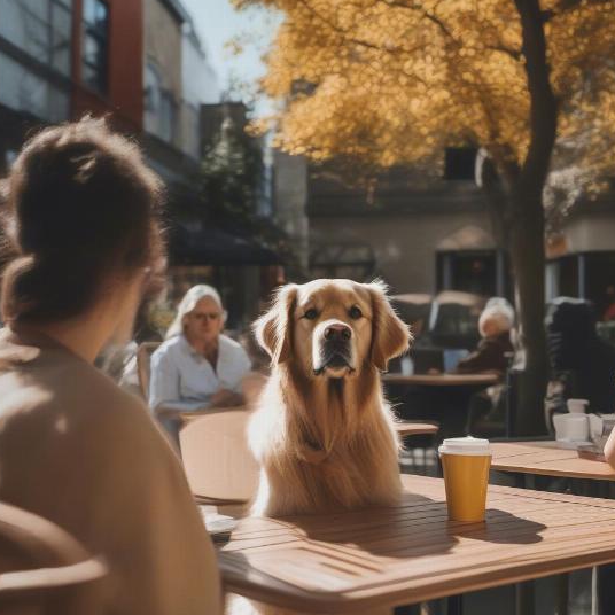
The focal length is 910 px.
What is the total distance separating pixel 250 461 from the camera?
302 cm

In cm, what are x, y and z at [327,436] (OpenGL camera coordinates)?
(5, -33, -233)

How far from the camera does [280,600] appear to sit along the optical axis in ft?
4.45

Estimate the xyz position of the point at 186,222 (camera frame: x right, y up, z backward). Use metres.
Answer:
(-2.24, 1.58, -16.79)

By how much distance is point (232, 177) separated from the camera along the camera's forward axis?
672 inches

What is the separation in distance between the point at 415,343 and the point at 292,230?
5506 mm

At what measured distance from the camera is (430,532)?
5.87ft

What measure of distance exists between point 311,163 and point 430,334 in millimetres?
4234

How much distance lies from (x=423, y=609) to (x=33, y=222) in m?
1.64

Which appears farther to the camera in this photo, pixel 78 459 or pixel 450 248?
pixel 450 248

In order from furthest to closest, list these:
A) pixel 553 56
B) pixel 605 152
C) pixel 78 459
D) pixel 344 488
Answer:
pixel 605 152 > pixel 553 56 > pixel 344 488 > pixel 78 459

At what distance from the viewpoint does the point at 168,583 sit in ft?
3.49

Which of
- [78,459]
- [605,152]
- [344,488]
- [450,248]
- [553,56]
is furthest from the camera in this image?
[450,248]

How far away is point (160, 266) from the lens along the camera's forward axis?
4.25 ft

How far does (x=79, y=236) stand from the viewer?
1.15m

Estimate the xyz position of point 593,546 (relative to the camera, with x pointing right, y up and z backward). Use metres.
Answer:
(0.51, -0.43, -1.62)

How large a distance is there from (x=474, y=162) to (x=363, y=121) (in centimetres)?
156

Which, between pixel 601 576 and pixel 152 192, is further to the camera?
pixel 601 576

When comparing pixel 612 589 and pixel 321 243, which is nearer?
pixel 612 589

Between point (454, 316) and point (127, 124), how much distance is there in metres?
6.16

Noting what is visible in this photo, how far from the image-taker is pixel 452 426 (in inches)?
287

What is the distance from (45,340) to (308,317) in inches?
62.1

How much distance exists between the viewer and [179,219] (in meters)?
16.2
